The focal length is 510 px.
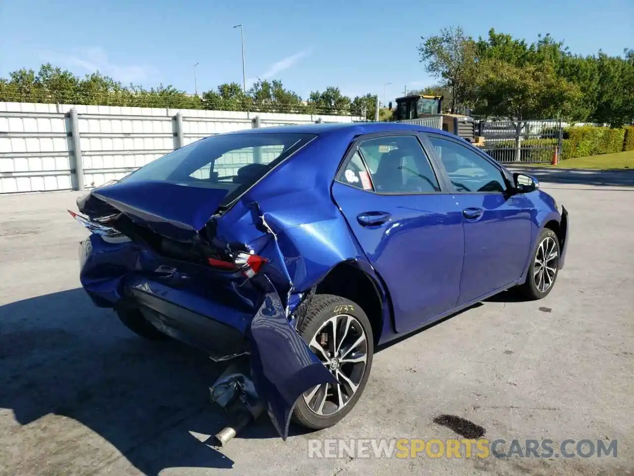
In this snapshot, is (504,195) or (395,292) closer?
(395,292)

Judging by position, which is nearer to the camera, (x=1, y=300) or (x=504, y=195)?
(x=504, y=195)

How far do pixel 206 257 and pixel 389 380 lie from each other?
5.11 ft

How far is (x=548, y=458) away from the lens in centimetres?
254

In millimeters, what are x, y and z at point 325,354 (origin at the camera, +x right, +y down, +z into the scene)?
(45, 636, 2760)

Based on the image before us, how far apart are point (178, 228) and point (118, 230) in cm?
76

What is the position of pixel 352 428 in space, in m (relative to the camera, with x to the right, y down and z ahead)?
(0.20, 1.06, 2.81)

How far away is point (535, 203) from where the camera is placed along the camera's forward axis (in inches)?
181

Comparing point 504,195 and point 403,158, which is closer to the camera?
point 403,158

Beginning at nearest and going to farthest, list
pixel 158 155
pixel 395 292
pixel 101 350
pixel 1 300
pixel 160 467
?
pixel 160 467 → pixel 395 292 → pixel 101 350 → pixel 1 300 → pixel 158 155

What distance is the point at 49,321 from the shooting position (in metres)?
4.38

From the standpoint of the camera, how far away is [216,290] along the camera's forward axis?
8.53 ft

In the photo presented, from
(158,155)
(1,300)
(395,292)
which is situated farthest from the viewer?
(158,155)

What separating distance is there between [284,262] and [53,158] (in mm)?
13915

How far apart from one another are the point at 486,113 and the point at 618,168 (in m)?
11.7

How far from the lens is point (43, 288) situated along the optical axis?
17.4 feet

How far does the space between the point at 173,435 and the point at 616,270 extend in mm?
5384

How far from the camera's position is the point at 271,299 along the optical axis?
242 centimetres

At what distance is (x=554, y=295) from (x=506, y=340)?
4.72 feet

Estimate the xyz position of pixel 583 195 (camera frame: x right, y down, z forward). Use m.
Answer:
(6.80, -1.09, 12.89)

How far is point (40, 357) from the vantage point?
368 cm

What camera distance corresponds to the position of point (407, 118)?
85.9ft

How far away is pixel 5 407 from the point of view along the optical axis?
302cm
